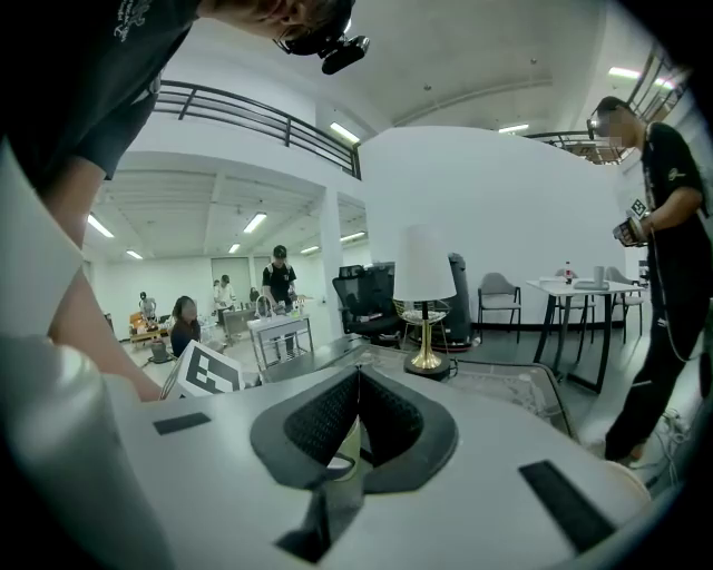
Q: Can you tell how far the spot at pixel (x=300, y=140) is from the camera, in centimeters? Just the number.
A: 215.9
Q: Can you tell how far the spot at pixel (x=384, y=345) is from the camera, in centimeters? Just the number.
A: 180.6
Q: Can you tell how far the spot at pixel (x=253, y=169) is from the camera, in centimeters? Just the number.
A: 160.0
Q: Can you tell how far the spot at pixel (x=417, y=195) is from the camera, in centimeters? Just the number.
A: 237.4
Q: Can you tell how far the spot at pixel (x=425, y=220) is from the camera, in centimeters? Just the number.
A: 236.1
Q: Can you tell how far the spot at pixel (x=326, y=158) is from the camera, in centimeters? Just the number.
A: 260.9
